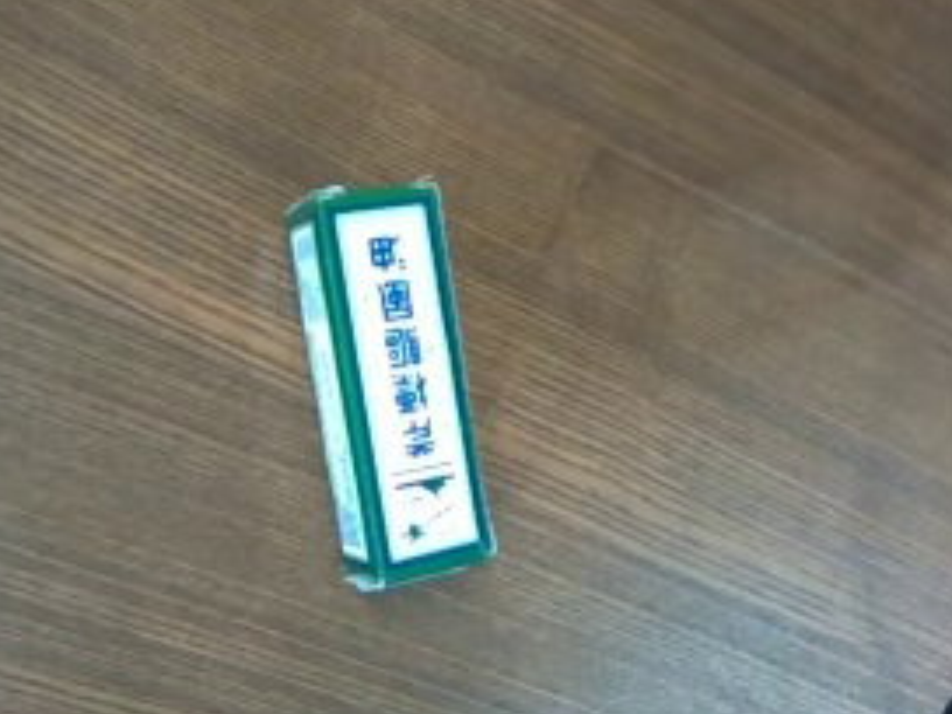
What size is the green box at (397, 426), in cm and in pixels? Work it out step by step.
Physical size ≈ 9.3 cm
Endpoints: (360, 193), (423, 580)
Apparent size = sqrt((423 - 360)^2 + (580 - 193)^2) = 392 px
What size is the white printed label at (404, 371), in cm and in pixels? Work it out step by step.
Physical size ≈ 8.4 cm
Endpoints: (378, 206), (434, 552)
Apparent size = sqrt((434 - 378)^2 + (552 - 206)^2) = 351 px
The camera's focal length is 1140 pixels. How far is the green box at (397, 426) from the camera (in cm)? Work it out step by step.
Depth = focal length * physical size / apparent size = 1140 * 9.3 / 392 = 27.0 cm
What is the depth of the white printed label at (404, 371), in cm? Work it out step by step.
Depth = focal length * physical size / apparent size = 1140 * 8.4 / 351 = 27.3 cm
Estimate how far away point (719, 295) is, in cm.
33.6
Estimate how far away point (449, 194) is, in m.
0.309
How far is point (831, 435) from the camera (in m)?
0.348
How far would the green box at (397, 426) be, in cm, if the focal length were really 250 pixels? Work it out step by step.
Depth = focal length * physical size / apparent size = 250 * 9.3 / 392 = 5.9 cm
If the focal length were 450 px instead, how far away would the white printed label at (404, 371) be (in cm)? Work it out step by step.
Depth = focal length * physical size / apparent size = 450 * 8.4 / 351 = 10.8 cm
